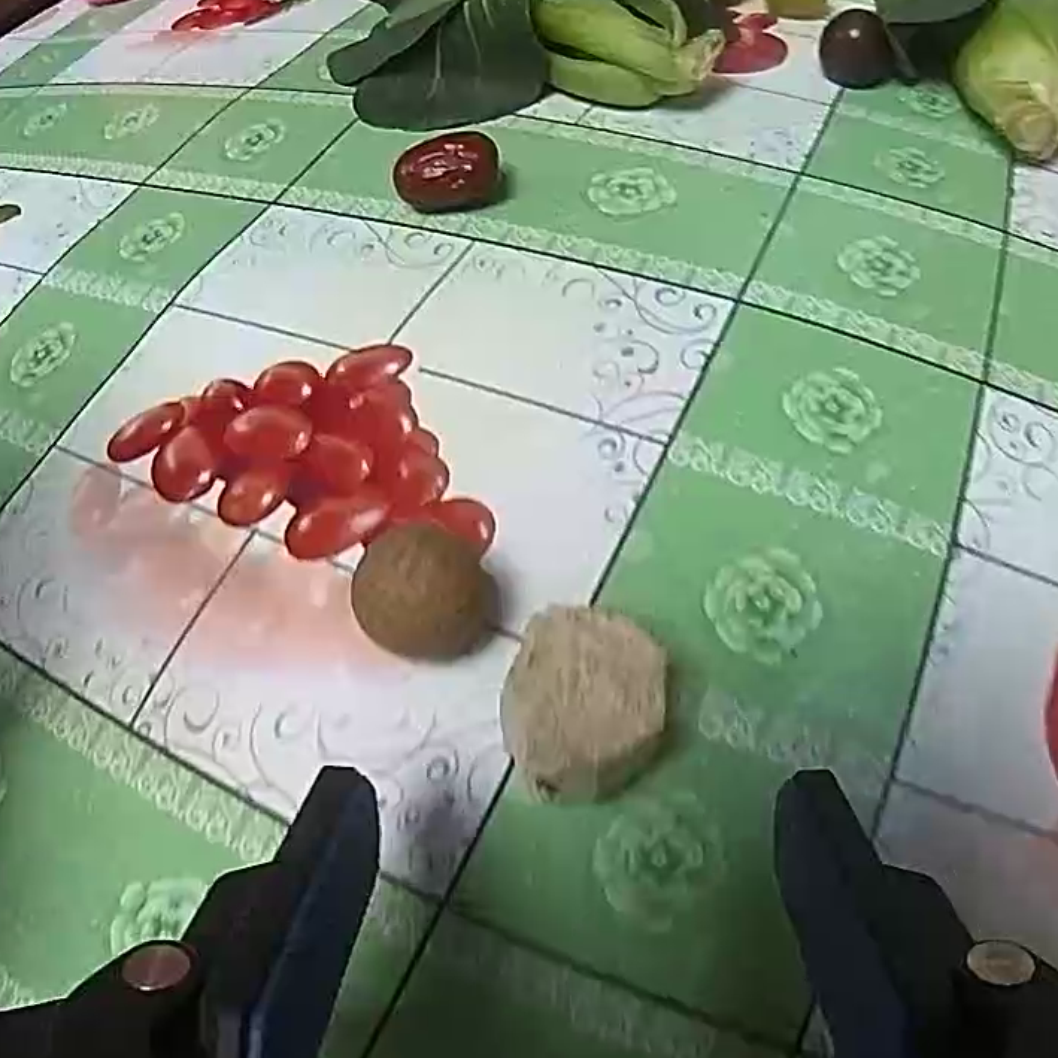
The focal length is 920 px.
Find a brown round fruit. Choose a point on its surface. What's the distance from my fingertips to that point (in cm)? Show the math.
Where the fingertips would meet: at (579, 804), depth ~ 12.9 cm
Brown round fruit: at (418, 591), depth ~ 14.4 cm
Forward = object depth - fingertip depth = 14.4 - 12.9 = 1.5 cm
Right of the fingertips ~ -2.5 cm
Down from the fingertips ~ -3.0 cm
Total distance = sqrt(forward**2 + right**2 + down**2) = sqrt(1.5**2 + (-2.5)**2 + (-3.0)**2) = 4.2 cm
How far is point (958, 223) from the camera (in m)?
0.218
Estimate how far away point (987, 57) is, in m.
0.226
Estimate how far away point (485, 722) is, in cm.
15.1
